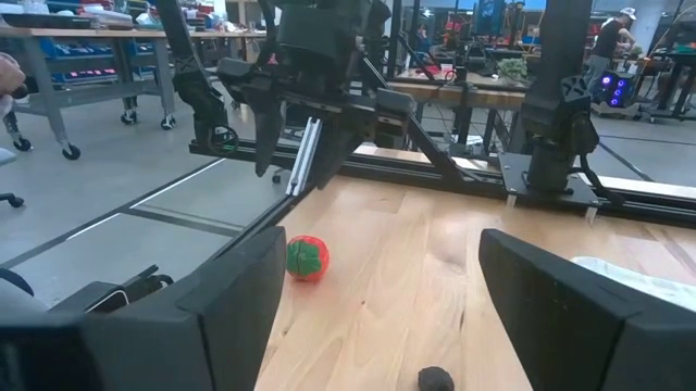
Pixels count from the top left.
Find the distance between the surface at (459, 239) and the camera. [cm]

about 43.0 cm

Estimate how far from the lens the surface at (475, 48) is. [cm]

about 159.1 cm

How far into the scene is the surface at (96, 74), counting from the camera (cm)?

about 366.6 cm

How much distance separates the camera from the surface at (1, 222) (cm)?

about 196.7 cm

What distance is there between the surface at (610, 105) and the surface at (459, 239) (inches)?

about 231.5 in

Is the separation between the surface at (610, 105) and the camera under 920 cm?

yes

